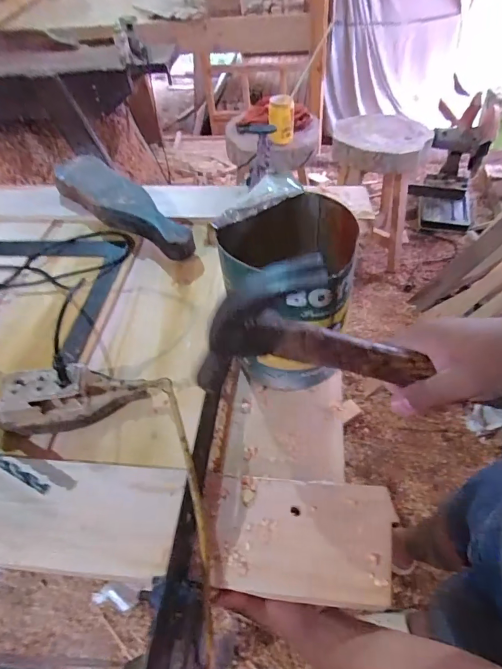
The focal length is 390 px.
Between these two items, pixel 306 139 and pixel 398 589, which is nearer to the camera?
pixel 398 589

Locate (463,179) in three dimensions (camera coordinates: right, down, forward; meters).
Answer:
(1.165, -0.833, 2.206)

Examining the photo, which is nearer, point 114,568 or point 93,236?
point 114,568

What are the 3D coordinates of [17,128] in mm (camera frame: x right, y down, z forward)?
(-1217, -1064, 2187)

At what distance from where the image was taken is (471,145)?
209.0 cm

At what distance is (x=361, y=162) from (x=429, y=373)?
143.5 cm

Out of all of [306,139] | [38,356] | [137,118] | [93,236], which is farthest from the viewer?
[137,118]

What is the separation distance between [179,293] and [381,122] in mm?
1394

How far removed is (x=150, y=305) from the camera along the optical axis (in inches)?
27.55

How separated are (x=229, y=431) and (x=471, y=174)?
2.307 meters

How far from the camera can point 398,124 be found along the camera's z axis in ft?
5.497

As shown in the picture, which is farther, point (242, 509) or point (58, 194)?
point (58, 194)

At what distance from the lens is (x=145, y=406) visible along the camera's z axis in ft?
1.833

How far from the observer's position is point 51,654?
98.2 centimetres

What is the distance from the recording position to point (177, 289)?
72.1 cm

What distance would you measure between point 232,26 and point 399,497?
235.0cm

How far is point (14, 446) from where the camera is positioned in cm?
53.6

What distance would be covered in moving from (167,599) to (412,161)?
5.439 ft

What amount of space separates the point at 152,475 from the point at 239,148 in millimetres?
1438

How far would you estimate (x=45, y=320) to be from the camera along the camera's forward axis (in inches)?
27.80

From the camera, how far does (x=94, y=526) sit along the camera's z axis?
442 millimetres

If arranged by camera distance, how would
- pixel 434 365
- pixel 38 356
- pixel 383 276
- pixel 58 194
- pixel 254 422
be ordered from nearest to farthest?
pixel 434 365 → pixel 254 422 → pixel 38 356 → pixel 58 194 → pixel 383 276

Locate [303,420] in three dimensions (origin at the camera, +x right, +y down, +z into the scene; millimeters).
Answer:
(69, 115, 508)
